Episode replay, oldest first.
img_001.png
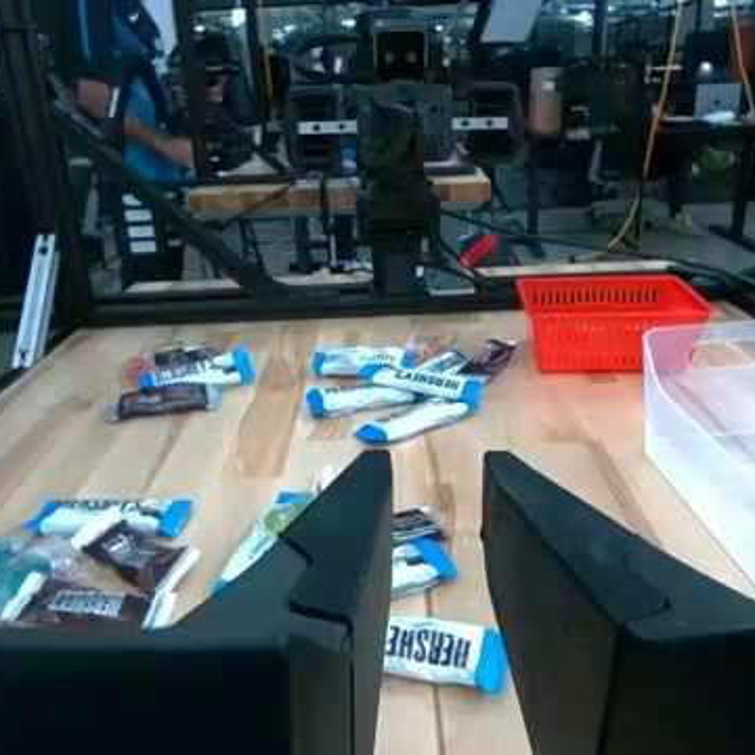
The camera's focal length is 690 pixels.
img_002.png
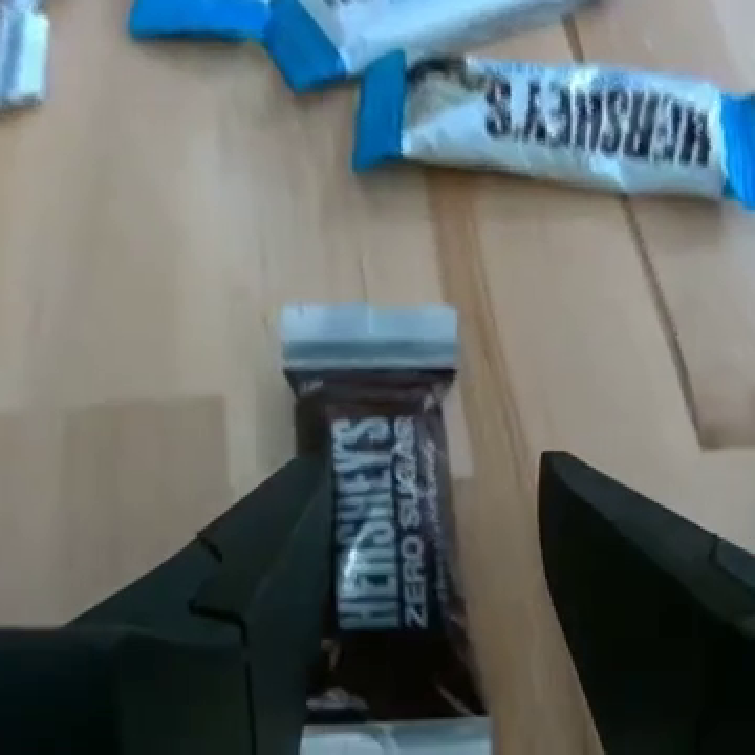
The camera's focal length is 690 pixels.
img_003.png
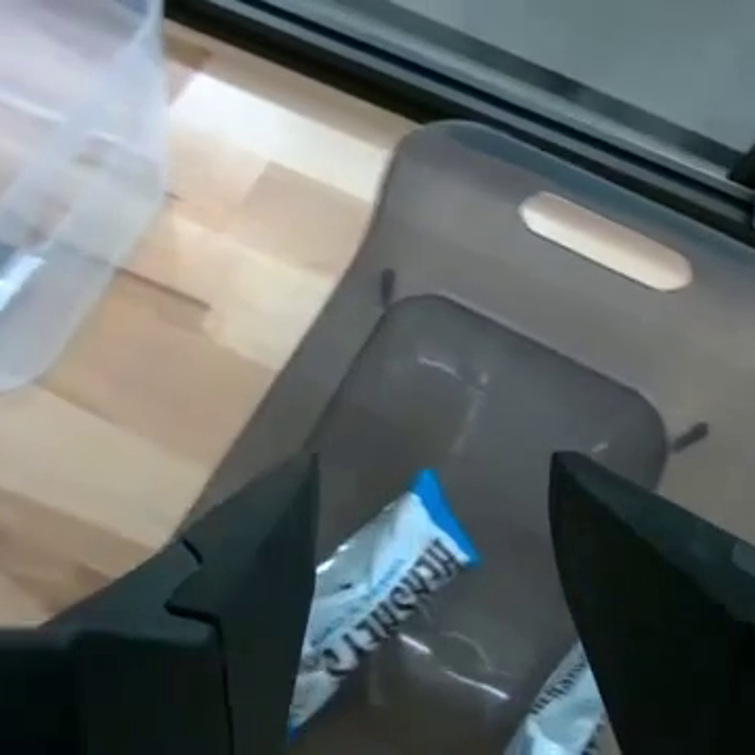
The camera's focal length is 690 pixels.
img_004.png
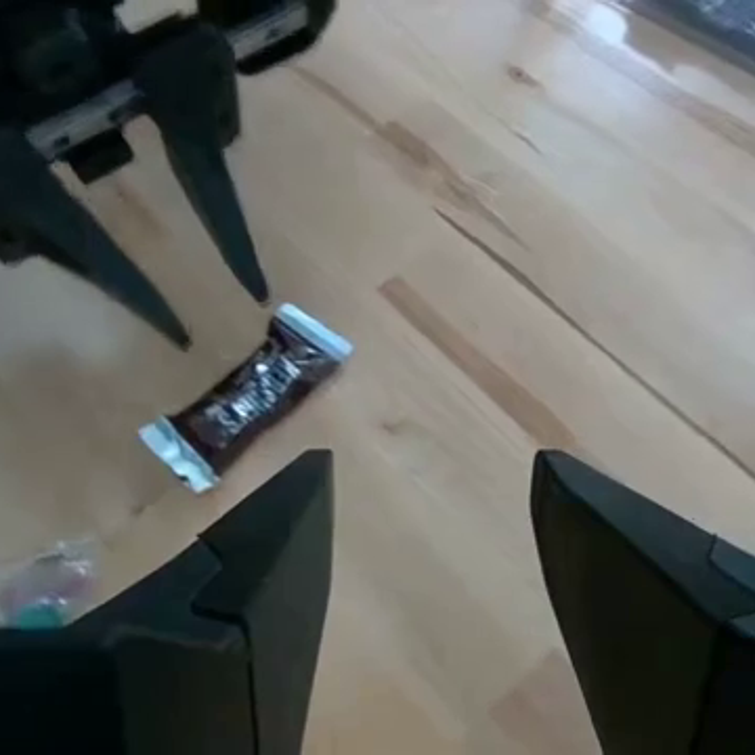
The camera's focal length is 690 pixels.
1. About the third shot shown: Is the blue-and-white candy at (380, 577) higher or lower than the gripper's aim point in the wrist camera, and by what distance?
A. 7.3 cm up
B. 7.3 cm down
B
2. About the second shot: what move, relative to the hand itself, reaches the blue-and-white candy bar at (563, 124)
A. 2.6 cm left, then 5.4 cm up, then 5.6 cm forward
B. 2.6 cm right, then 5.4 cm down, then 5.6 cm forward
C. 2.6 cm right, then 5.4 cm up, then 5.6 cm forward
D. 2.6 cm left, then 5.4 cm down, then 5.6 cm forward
C
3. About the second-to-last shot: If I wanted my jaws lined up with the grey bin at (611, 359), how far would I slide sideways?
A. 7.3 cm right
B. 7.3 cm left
A
